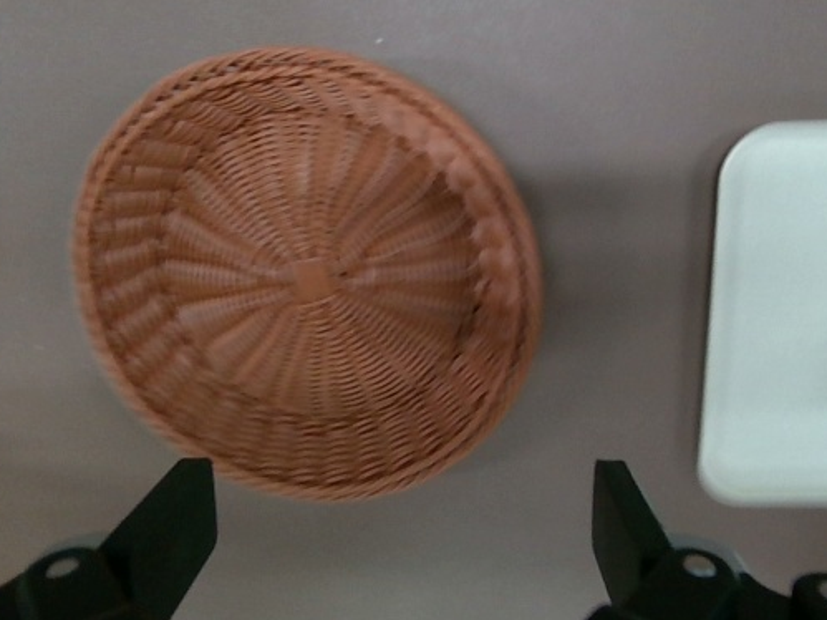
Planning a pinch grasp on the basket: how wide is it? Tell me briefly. Something like 29.0 cm.
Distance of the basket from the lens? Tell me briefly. 43.2 cm from the camera.
